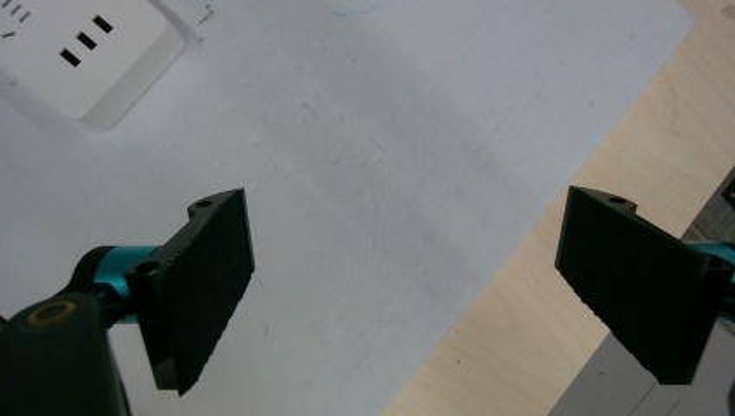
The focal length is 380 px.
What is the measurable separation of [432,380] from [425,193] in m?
0.147

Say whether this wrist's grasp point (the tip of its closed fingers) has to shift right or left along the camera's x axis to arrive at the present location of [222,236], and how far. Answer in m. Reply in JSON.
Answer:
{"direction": "left", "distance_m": 0.042}

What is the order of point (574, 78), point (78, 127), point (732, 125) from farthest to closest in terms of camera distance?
point (732, 125), point (574, 78), point (78, 127)

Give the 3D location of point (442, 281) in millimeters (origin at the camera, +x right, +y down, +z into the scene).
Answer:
(56, 55, 278)

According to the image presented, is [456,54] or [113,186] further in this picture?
[456,54]

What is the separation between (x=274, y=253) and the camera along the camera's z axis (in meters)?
0.266

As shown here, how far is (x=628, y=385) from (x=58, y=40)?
1252 millimetres

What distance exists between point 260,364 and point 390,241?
0.126 meters

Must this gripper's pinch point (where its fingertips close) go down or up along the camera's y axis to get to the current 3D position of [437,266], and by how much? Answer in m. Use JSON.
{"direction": "down", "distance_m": 0.037}

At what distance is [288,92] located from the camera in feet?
0.878

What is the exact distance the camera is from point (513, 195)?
11.18 inches

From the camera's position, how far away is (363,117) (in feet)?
0.895

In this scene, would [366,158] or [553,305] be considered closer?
[366,158]

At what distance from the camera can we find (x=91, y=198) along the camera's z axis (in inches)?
9.97

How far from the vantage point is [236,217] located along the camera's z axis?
0.095 meters

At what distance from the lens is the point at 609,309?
8.6 cm

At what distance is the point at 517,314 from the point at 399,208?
5.12 inches

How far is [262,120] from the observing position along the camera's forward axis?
265 millimetres

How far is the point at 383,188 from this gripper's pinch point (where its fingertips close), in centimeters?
16.3

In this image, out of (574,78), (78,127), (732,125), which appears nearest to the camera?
(78,127)

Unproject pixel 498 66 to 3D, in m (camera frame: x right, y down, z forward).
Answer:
(0.099, -0.106, 0.284)

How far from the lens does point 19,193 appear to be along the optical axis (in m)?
0.249

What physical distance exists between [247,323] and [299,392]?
62mm

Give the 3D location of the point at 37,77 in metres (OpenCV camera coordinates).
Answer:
(-0.198, -0.078, 0.225)

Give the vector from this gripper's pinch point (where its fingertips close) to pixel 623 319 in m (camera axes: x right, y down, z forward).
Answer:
(0.048, 0.018, -0.030)

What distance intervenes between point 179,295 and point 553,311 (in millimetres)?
305

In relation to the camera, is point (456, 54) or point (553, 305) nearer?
point (456, 54)
